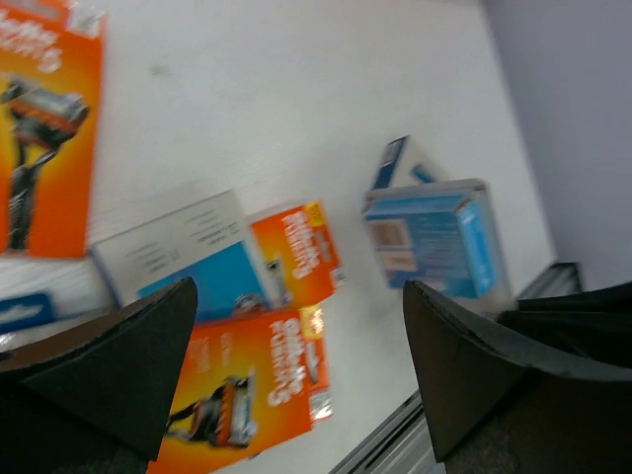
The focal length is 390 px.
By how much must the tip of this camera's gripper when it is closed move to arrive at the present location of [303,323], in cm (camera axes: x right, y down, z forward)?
(-0.3, 5.1, 17.3)

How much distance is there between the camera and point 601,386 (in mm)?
47

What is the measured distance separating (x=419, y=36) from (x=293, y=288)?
0.443m

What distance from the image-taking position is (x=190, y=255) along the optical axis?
0.957 feet

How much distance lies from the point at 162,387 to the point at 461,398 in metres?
0.085

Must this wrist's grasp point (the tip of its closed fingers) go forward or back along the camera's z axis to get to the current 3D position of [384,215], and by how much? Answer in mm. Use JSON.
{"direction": "forward", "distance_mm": 139}

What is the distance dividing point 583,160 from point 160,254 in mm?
764

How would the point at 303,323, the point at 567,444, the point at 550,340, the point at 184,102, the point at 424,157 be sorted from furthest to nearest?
the point at 424,157 → the point at 184,102 → the point at 303,323 → the point at 550,340 → the point at 567,444

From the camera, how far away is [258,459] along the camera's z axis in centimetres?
37.0

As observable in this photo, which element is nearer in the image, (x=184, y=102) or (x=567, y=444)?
(x=567, y=444)

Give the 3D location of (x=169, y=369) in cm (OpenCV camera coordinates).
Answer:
(-4.5, 4.0, 12.1)

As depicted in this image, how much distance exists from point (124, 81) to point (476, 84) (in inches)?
22.09

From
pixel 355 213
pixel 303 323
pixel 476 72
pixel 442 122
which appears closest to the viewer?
pixel 303 323

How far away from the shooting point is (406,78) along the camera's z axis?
0.551m

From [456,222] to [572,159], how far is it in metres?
0.635

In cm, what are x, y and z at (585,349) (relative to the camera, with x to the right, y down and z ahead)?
(17.7, 7.0, 25.0)

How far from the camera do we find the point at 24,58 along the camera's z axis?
0.274 metres

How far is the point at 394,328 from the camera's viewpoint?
0.489m

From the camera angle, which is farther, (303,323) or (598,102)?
(598,102)

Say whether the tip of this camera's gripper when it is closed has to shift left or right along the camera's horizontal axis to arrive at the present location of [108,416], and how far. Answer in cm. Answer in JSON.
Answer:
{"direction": "left", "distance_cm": 4.1}

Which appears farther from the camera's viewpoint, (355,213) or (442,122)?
(442,122)

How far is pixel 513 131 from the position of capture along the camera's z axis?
0.712 metres

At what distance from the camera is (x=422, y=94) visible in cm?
56.8

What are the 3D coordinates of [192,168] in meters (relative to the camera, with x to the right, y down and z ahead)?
(-0.113, -0.068, 0.361)

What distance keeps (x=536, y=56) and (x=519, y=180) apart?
0.229 meters

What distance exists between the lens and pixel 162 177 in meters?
0.345

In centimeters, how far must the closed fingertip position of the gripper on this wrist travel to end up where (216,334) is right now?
14.8
